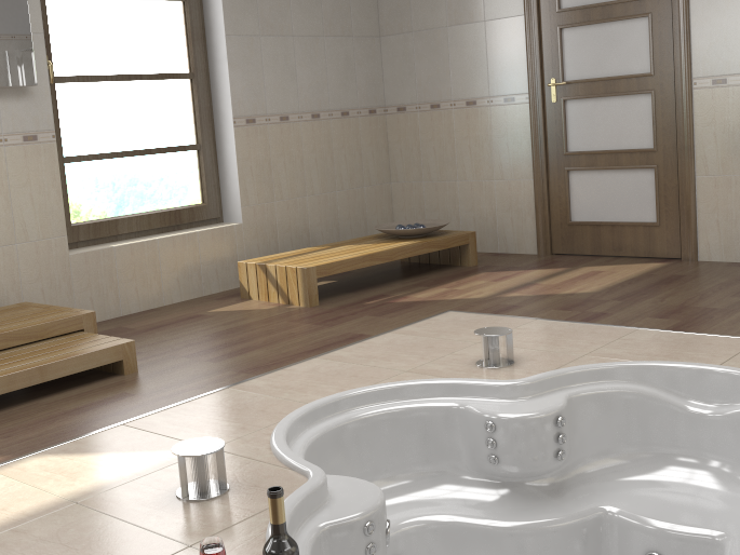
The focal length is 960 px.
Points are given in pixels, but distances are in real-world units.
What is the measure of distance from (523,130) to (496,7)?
0.83 m

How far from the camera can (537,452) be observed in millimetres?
3358

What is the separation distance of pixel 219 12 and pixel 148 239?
1.50m

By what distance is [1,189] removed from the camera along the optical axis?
15.6 ft

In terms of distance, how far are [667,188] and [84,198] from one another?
11.2ft

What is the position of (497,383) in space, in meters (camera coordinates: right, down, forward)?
(0.46, 0.38, 3.49)

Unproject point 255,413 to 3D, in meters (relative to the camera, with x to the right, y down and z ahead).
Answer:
(-0.41, 0.48, 3.39)

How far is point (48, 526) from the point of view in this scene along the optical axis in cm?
253

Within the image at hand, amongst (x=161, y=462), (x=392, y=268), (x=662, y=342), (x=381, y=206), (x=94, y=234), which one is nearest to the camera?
(x=161, y=462)

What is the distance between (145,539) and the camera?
94.8 inches

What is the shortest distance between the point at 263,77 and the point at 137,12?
36.1 inches

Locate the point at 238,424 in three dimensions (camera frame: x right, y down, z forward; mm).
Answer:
(-450, 502, 3271)

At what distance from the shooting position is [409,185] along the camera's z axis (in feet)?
23.1

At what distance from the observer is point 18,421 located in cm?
348

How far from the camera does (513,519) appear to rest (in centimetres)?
333

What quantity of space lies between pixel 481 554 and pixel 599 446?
62cm

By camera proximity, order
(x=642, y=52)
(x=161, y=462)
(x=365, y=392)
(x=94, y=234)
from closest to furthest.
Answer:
(x=161, y=462) → (x=365, y=392) → (x=94, y=234) → (x=642, y=52)

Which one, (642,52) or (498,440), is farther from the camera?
(642,52)

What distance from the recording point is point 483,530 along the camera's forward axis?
333 centimetres

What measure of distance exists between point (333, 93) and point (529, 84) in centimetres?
135

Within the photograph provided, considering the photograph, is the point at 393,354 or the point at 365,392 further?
the point at 393,354

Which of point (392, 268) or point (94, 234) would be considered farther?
point (392, 268)

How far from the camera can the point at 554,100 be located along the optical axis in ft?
20.3
